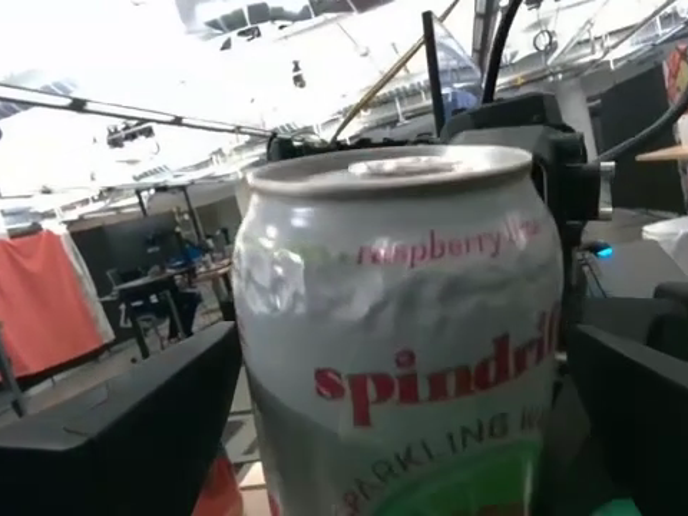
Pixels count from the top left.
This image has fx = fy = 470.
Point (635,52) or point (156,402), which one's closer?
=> Point (156,402)
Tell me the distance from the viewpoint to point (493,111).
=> Approximately 22.5 cm
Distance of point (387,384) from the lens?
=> Approximately 7.1 cm
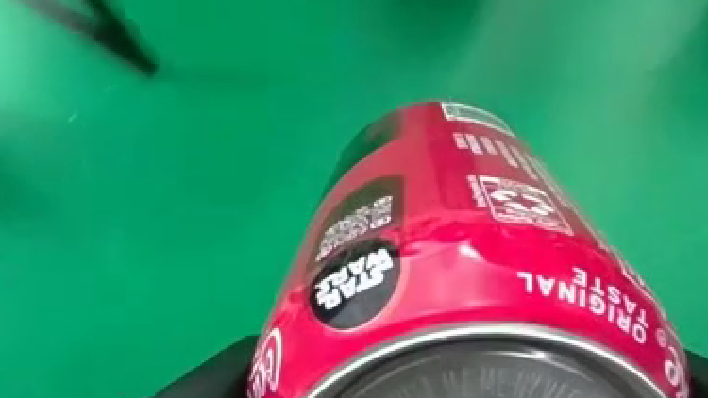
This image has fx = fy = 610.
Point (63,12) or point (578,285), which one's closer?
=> Point (578,285)
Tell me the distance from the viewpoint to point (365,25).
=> Approximately 37.6 cm
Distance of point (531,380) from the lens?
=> Approximately 6.8 cm
